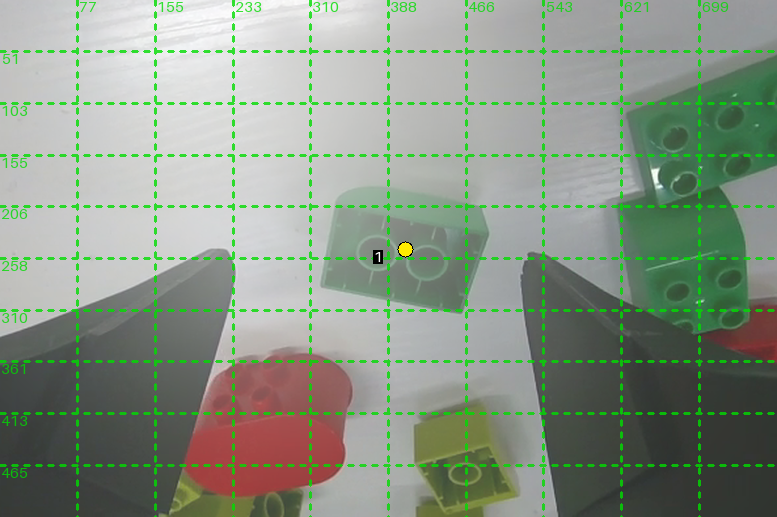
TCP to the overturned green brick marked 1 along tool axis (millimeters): 11
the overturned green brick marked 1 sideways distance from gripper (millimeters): right 11
